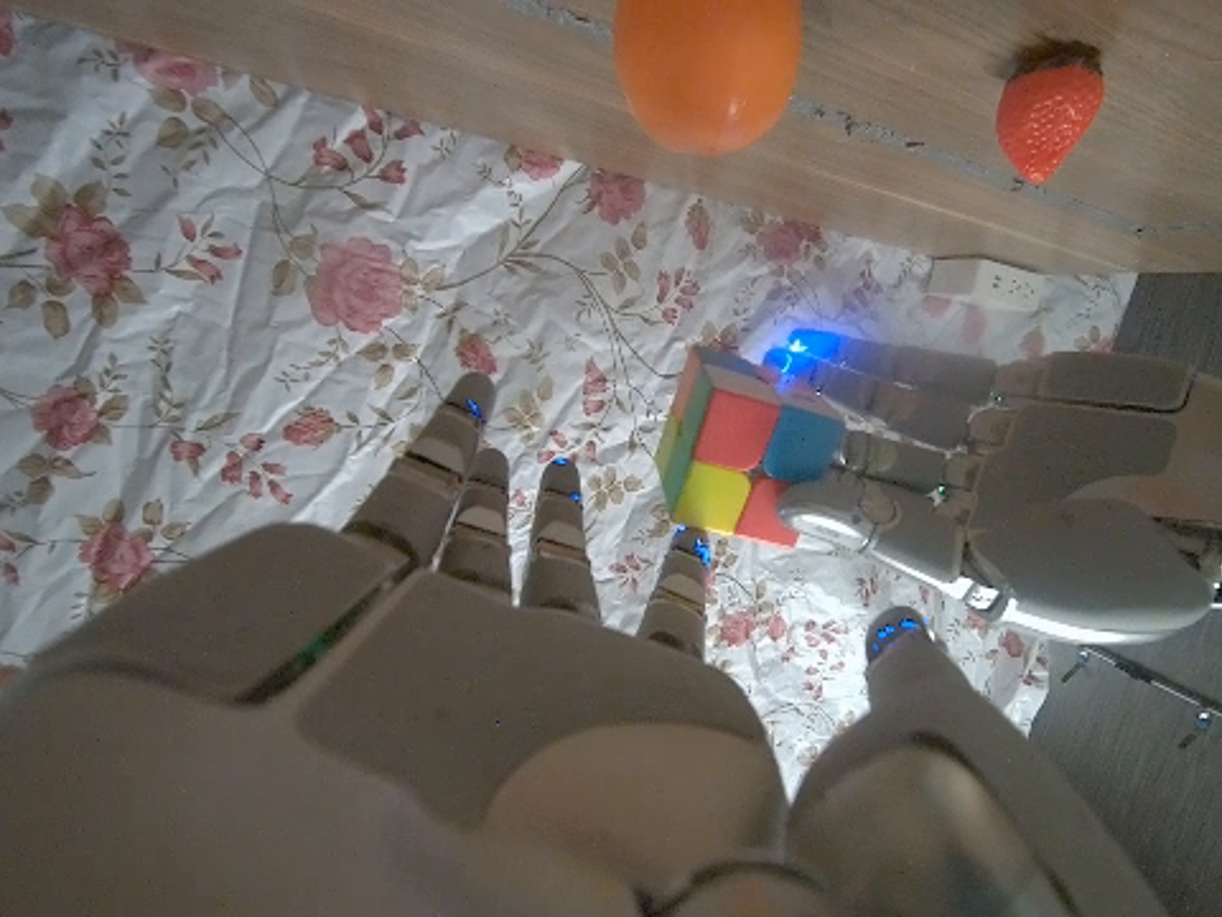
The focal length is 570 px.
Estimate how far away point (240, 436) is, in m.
0.52
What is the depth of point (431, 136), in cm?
51.6
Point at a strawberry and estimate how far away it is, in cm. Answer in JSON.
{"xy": [1050, 100], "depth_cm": 26.6}
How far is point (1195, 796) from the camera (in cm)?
150.9
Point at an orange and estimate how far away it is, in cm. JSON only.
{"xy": [706, 52], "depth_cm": 20.6}
